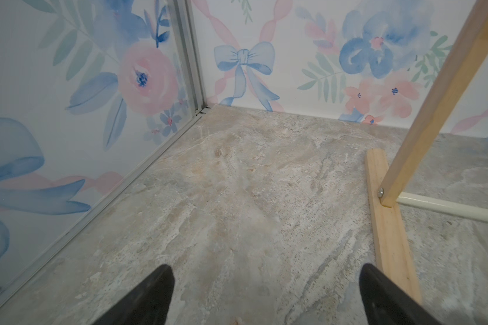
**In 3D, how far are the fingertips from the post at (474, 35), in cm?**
20.4 cm

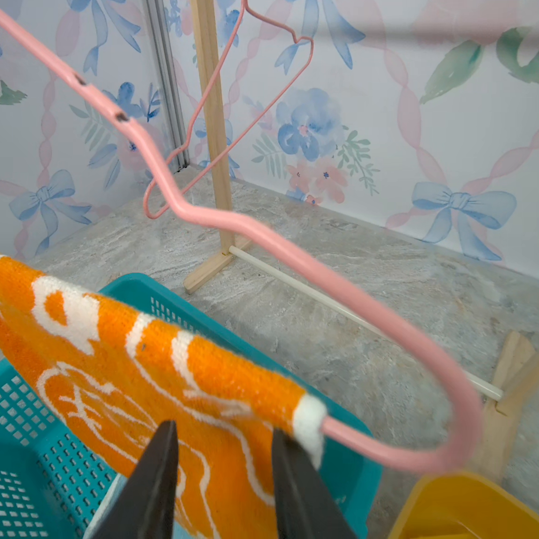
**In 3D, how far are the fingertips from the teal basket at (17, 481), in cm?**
38.0 cm

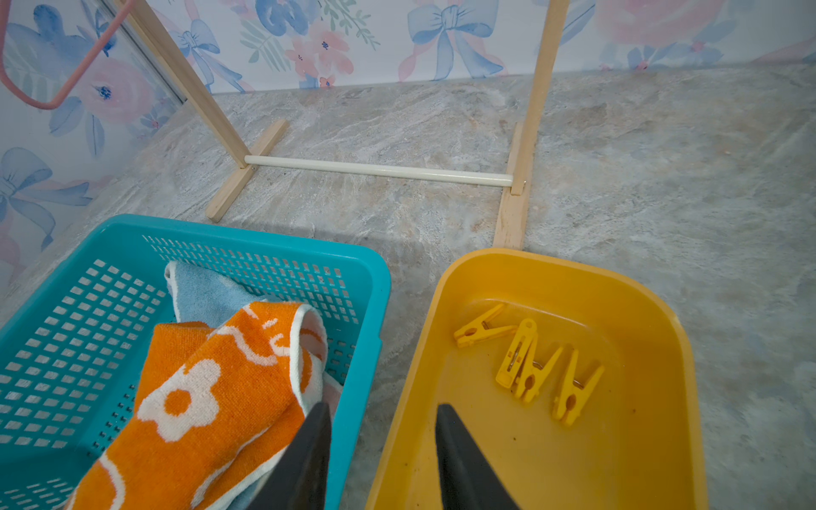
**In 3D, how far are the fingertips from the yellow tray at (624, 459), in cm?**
21.8 cm

